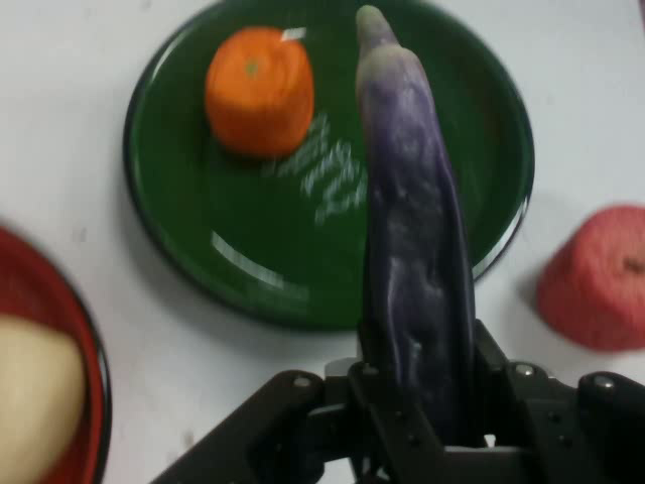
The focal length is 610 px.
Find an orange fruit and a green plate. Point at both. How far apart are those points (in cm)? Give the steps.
Orange fruit: at (259, 90), depth ≈ 32.5 cm
Green plate: at (253, 273), depth ≈ 33.8 cm
Gap in the image plane ≈ 9.9 cm
Depth gap = 33.8 − 32.5 = 1.3 cm
Straight-line distance = √(gap in the image plane² + depth gap²) = √(9.9² + 1.3²) = 10.0 cm
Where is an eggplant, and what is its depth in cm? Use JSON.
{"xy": [415, 253], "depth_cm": 16.4}
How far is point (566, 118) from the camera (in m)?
0.390
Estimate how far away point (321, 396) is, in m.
0.133
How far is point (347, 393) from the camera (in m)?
0.136
